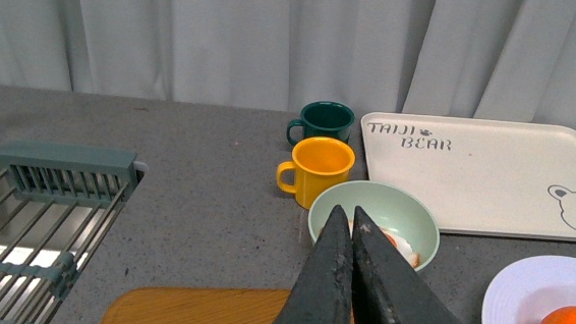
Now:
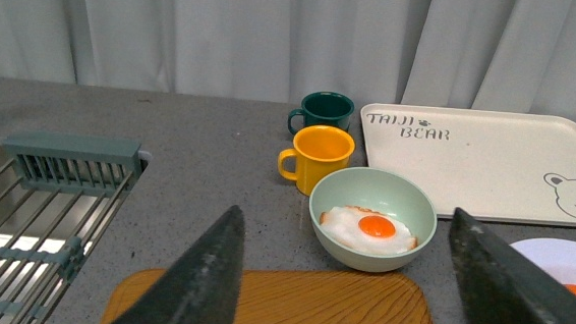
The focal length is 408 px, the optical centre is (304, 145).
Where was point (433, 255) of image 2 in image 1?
[435, 272]
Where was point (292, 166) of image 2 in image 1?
[291, 179]
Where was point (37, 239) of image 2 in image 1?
[31, 251]
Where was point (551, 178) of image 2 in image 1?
[555, 191]
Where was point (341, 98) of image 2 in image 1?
[341, 108]
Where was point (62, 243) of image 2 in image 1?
[55, 256]
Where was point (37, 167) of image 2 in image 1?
[30, 178]
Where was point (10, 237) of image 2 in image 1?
[3, 249]
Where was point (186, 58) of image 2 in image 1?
[184, 66]
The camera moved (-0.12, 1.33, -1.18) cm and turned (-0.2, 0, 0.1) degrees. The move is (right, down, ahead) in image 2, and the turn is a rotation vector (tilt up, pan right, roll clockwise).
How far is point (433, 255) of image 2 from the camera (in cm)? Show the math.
In image 1: (435, 272)
Lens distortion: small
Corrected for the turn = (435, 272) rotated by (0.2, 0, -0.1) degrees = (435, 270)
Parallax in y = 270 − 255 = 15 px
Pixels from centre = 270 − 145 = 125 px
Depth = (focal length × move down − pixels from centre × move ahead) / parallax = (408 × 1.33 − 125 × (-1.18)) / 15 = (542.64 − (-147.5)) / 15 = 690.14 / 15 = 46.0 cm
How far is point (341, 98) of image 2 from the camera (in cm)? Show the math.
In image 1: (341, 108)
Lens distortion: small
Corrected for the turn = (341, 108) rotated by (0.2, 0, -0.1) degrees = (341, 106)
Parallax in y = 106 − 98 = 8 px, too small to triangulate
Depth by eye ≈ 61.1 cm
